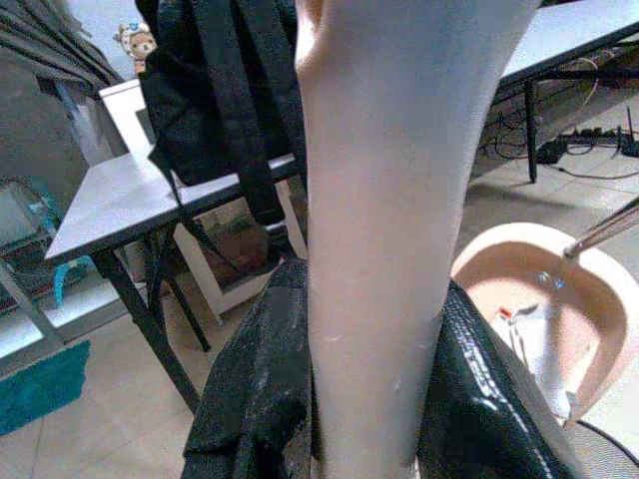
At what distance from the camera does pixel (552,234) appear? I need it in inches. Looks like 20.5 in.
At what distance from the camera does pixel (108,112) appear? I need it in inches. Looks like 42.5 in.
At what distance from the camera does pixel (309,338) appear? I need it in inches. Looks like 2.6 in.
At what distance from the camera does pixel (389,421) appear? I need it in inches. Looks like 2.5 in.
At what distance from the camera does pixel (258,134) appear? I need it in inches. Looks like 19.8 in.
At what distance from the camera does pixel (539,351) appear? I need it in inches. Looks like 21.1 in.
